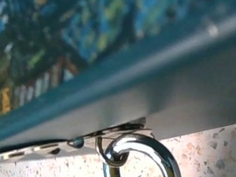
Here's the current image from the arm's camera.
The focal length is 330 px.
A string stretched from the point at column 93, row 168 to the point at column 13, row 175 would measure 4.1 in.
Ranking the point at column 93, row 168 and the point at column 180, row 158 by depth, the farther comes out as the point at column 93, row 168.
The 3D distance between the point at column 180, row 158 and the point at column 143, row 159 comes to 0.9 in.
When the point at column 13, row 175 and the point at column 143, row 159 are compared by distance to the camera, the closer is the point at column 143, row 159.
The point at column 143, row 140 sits 3.0 in from the camera.
